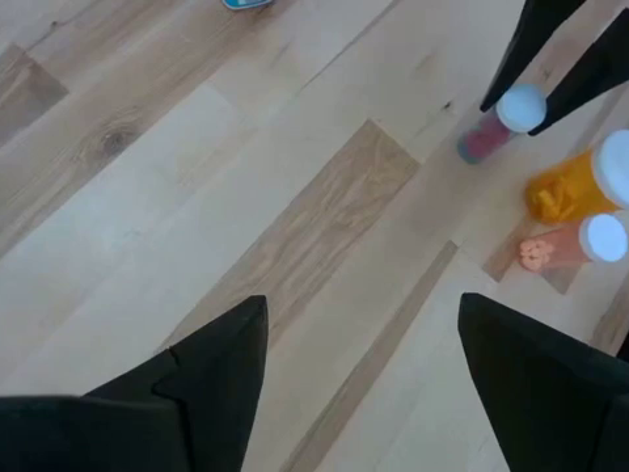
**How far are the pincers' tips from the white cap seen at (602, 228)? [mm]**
about 183 mm

